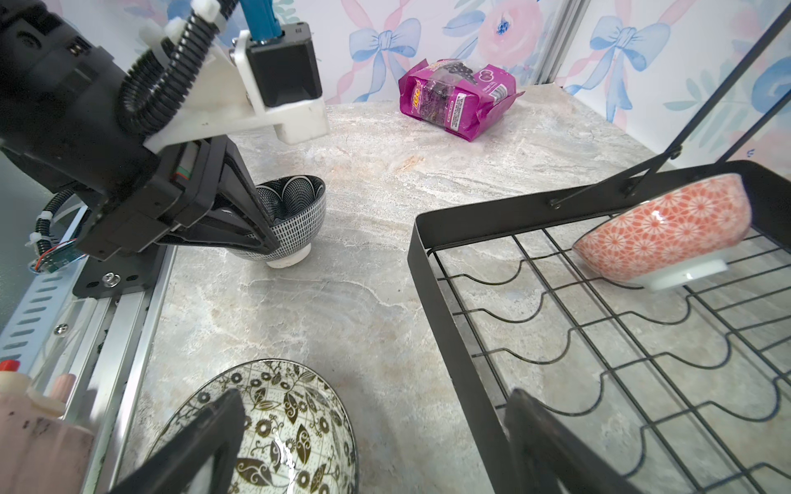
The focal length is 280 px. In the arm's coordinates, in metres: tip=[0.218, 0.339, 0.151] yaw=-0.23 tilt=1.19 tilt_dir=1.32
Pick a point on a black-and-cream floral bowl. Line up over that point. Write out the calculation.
Black-and-cream floral bowl: at (283, 427)
Going straight down, the gripper lands at: (370, 461)
Error right in the image ≈ -0.066 m
Error up in the image ≈ 0.018 m
Image right, in the arm's axes = (cos(yaw), sin(yaw)) = (cos(-0.23), sin(-0.23)) = (0.974, -0.228)
Image up, in the arm's axes = (-sin(yaw), cos(yaw)) = (0.228, 0.974)
Move = error right · image right + error up · image up = -0.066 · (0.974, -0.228) + 0.018 · (0.228, 0.974) = (-0.060, 0.033) m
Goal = tip + move = (0.218, 0.339) + (-0.060, 0.033) = (0.158, 0.372) m
Length of the move = √((-0.060)² + 0.033²) = 0.068 m
Lined up already (within 0.02 m)? 0.068 ≥ 0.02, so no
